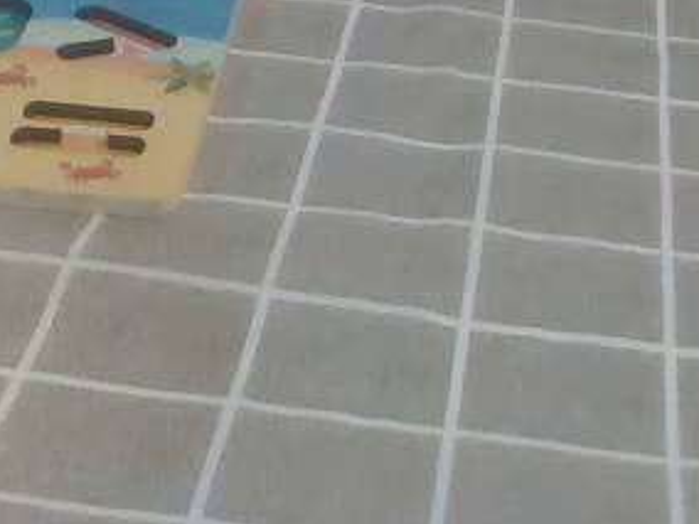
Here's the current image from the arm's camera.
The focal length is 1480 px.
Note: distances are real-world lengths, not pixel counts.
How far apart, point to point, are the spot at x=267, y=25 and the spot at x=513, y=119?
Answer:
8.7 cm.
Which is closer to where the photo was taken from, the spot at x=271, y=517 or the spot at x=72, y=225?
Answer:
The spot at x=271, y=517.
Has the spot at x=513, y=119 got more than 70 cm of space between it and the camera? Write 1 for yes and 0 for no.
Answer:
0
